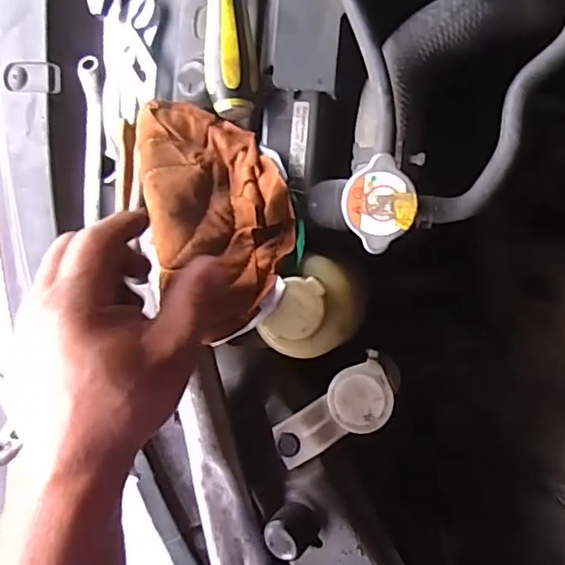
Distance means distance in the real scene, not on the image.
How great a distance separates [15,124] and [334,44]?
0.26 metres

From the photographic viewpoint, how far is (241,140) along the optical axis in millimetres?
385

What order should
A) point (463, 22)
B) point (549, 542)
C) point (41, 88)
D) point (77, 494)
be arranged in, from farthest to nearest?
point (549, 542) > point (41, 88) > point (463, 22) > point (77, 494)

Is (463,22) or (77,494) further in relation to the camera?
(463,22)

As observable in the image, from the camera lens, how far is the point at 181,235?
1.188ft

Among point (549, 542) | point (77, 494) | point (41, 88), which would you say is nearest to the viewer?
point (77, 494)

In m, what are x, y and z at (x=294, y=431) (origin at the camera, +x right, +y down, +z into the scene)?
(0.009, 0.101, 0.387)

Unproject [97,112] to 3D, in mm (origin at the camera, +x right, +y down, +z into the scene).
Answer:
(-143, -134, 448)

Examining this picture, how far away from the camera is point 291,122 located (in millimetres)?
372

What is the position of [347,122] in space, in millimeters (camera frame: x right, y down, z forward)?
(45, -109, 374)

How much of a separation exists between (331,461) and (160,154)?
0.783 feet

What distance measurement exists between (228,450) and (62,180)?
0.24 m

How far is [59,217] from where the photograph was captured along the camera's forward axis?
44.3 centimetres

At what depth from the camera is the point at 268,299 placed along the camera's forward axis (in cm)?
36.5

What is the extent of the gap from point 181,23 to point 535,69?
24.8cm

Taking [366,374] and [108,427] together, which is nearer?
[108,427]

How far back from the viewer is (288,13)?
356 mm

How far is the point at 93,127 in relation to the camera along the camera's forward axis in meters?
0.45

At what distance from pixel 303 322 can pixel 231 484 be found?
0.393 feet

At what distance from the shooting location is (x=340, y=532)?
0.38 metres

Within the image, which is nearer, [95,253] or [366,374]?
[95,253]

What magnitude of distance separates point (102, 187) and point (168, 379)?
207mm

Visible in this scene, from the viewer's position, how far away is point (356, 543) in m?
0.38
